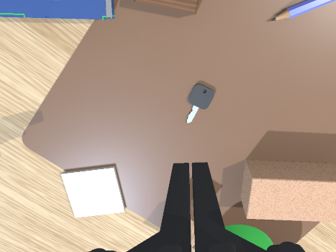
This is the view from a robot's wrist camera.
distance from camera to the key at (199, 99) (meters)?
~0.290 m.
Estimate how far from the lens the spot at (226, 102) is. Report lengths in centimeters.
~29.3 cm.
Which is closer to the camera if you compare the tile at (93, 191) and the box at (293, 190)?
The box.
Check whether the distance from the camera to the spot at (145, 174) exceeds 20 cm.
Yep.
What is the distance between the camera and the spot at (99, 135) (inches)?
~12.5 in.
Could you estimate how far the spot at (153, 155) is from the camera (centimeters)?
~32.2 cm.
